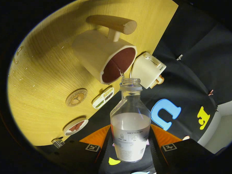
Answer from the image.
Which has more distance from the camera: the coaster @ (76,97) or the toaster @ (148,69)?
the toaster
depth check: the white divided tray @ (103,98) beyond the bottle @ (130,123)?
yes
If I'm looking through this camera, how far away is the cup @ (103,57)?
0.087 m
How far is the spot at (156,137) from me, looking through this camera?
0.081 m
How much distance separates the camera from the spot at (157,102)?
0.704 m
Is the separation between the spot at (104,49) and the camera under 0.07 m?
no
